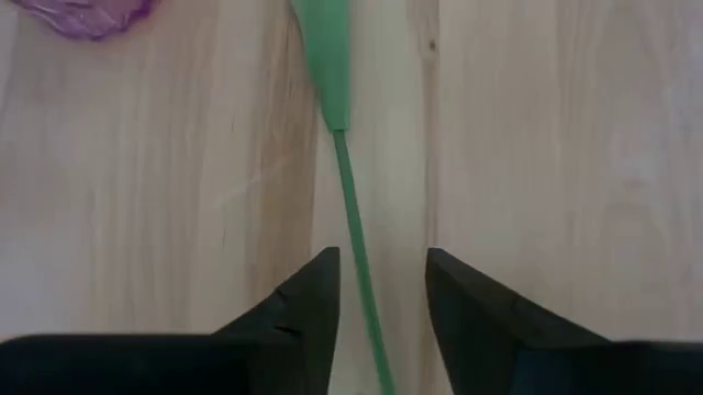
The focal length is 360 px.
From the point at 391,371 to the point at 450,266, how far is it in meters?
0.054

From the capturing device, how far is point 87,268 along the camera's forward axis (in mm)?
138

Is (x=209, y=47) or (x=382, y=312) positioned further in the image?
(x=209, y=47)

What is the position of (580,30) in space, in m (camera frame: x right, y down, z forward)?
(0.088, -0.066, 0.136)

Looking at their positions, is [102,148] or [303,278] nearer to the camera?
[303,278]

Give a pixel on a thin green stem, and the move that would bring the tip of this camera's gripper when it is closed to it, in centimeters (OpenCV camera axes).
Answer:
(349,198), offset (-1.2, -1.9, 2.4)

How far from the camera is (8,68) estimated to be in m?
0.152

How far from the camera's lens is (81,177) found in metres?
0.143

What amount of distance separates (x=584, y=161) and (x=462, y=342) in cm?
9.2

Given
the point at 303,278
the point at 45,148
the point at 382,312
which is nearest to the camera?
the point at 303,278

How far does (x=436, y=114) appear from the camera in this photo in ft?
0.446

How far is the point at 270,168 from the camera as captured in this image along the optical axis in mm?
138

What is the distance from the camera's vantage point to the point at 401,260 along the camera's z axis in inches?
4.95

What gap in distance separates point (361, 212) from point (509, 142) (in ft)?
0.201

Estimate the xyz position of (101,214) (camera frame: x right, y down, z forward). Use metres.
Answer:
(-0.100, 0.006, 0.140)

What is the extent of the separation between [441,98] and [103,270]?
14.8cm

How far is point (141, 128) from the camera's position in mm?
144

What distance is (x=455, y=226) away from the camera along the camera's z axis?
13.0 centimetres
